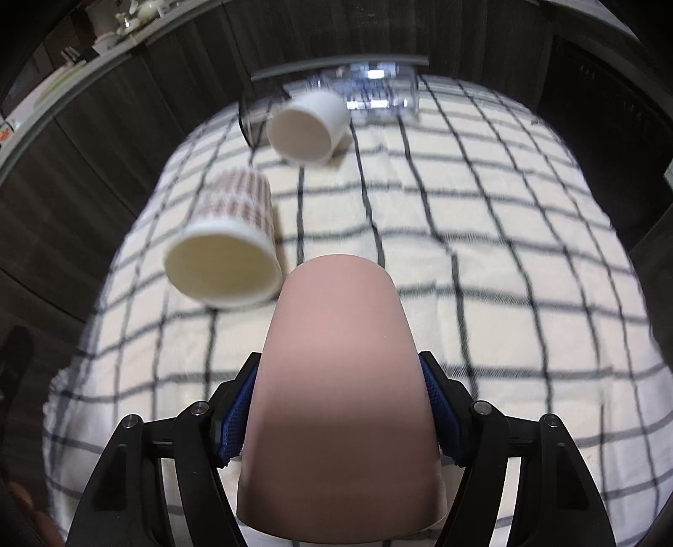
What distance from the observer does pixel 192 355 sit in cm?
16.2

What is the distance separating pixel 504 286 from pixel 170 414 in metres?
0.256

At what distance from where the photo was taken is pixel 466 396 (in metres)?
0.077

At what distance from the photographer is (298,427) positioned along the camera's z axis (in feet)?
0.215

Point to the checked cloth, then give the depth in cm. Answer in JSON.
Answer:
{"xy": [484, 261], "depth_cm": 16.5}

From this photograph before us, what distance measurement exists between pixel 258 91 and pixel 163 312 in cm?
28.8

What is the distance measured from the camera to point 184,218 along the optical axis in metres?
0.229

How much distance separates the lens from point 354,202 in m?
0.204

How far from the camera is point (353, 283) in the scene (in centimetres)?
10.1

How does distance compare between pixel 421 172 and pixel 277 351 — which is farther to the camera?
pixel 421 172

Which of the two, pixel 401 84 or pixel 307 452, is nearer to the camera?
pixel 307 452

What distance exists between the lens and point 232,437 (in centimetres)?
6.8

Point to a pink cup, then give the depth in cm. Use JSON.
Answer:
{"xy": [341, 391], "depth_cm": 7.2}

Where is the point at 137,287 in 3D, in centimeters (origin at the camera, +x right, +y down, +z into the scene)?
(-20.2, -0.1, 20.0)

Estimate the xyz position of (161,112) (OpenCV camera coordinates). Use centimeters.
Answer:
(-70.3, -69.2, 65.3)

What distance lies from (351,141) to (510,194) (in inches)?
6.67

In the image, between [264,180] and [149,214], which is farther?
[149,214]

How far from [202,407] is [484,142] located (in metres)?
0.331

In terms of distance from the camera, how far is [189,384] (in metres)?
0.152
